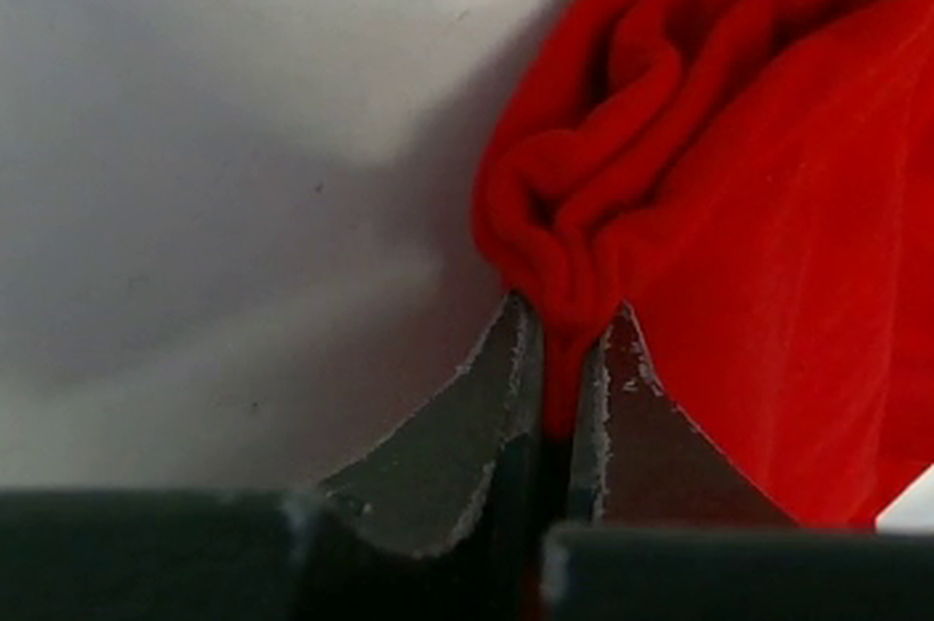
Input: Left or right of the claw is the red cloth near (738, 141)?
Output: right
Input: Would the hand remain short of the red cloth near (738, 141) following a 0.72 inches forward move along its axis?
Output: yep
